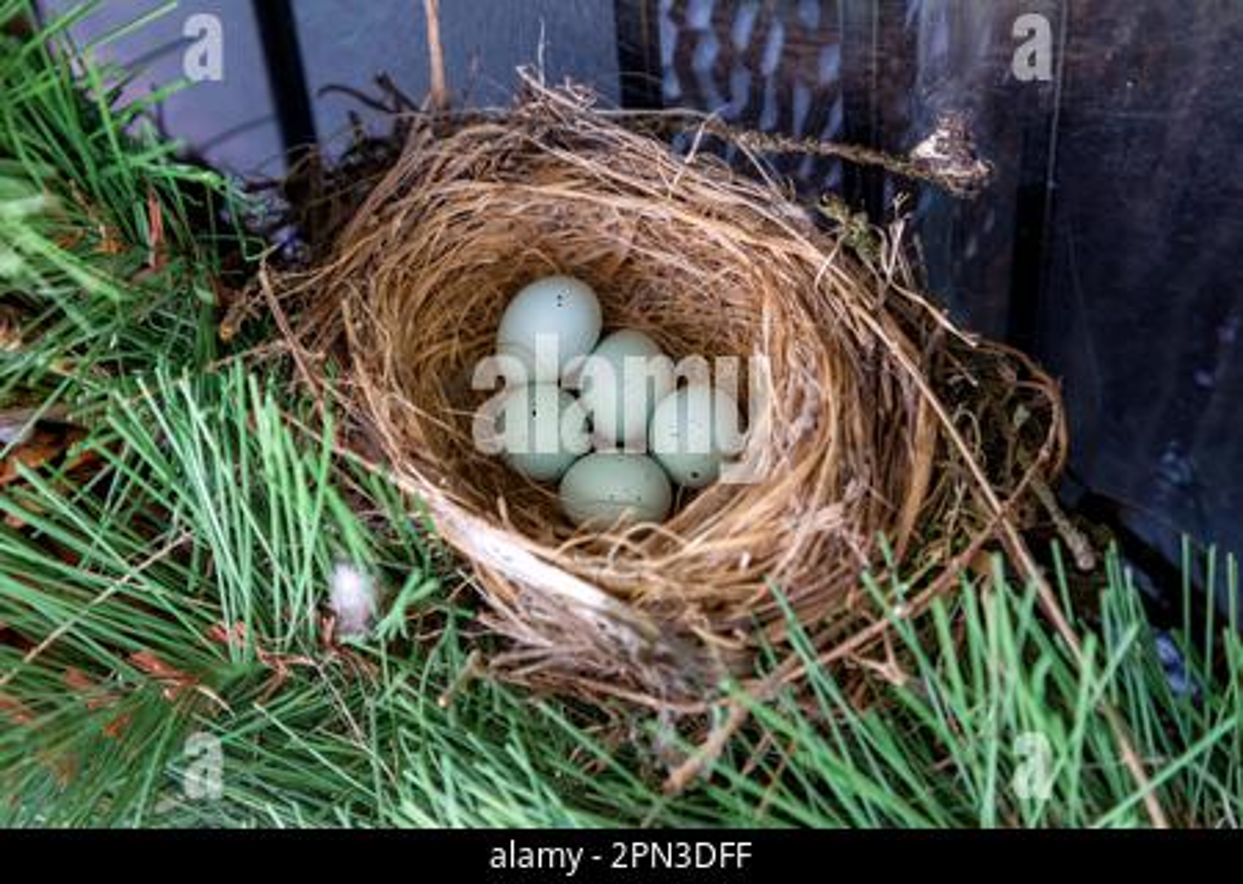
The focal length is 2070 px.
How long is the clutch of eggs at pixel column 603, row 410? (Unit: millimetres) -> 41
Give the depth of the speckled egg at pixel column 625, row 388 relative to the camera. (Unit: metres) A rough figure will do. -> 0.33
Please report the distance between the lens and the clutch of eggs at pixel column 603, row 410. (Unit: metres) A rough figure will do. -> 0.33
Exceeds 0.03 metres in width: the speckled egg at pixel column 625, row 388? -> No.
